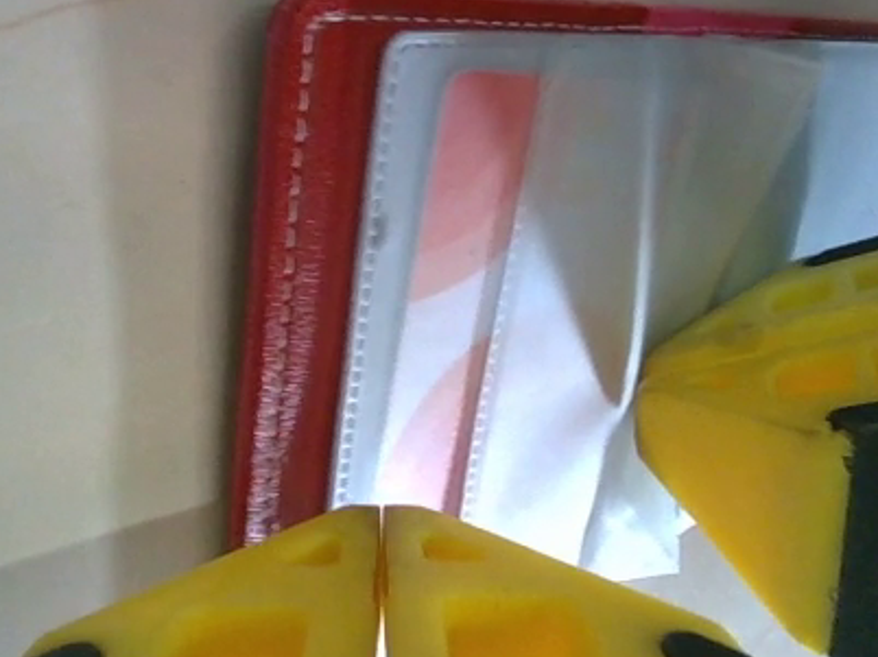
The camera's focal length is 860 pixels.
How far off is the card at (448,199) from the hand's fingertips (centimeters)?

It's 4.1 centimeters.

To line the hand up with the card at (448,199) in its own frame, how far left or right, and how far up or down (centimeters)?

Shift 0.8 centimeters right and 3.0 centimeters up.

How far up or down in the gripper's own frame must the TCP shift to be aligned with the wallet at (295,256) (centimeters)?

It's 2.9 centimeters up in the gripper's frame.

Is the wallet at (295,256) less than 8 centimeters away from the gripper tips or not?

Yes.

